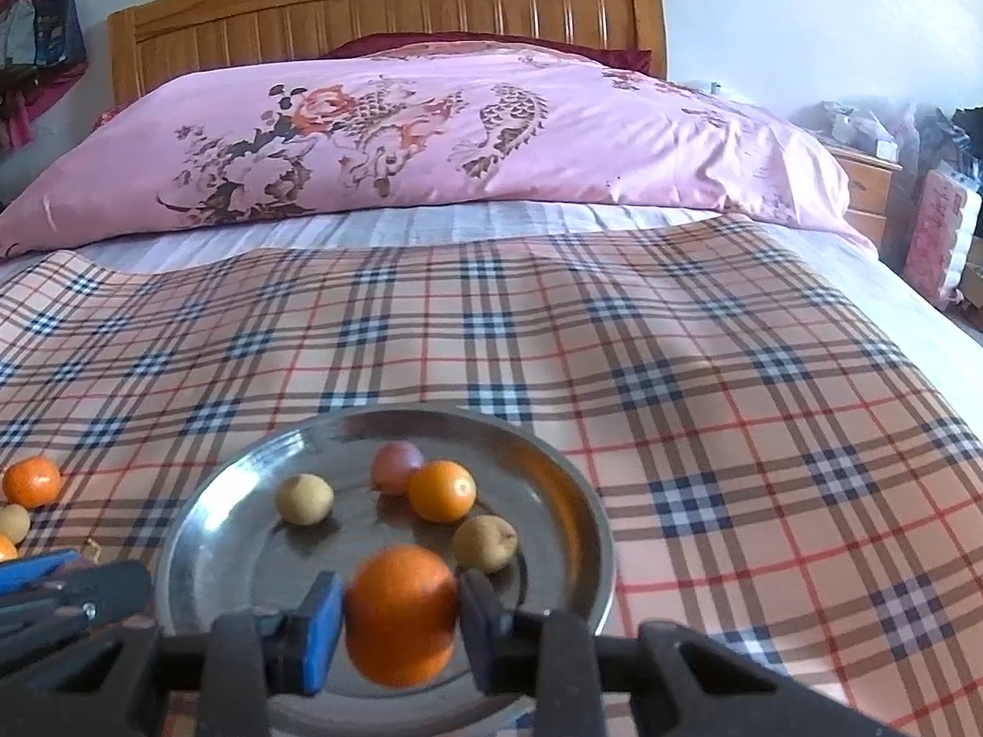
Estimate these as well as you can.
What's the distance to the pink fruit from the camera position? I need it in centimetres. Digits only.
31.0
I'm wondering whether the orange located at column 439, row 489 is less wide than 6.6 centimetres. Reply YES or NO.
YES.
